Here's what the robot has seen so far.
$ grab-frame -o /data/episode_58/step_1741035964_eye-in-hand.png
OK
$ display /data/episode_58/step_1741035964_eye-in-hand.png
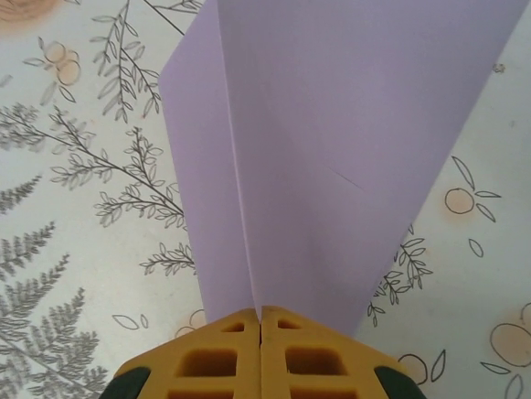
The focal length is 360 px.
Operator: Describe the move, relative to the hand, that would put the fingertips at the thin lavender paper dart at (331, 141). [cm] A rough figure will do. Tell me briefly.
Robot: 2 centimeters right, 4 centimeters up and 4 centimeters forward.
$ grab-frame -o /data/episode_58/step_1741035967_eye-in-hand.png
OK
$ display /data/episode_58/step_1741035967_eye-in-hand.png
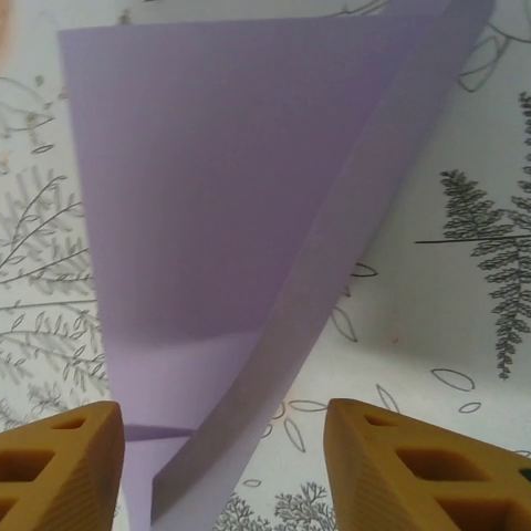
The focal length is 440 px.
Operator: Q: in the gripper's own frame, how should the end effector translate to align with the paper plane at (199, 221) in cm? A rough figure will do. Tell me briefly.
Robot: 1 centimeter left and 3 centimeters up in the tool frame.
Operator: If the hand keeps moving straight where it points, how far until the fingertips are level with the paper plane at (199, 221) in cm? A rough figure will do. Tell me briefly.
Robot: About 4 centimeters along the axis.
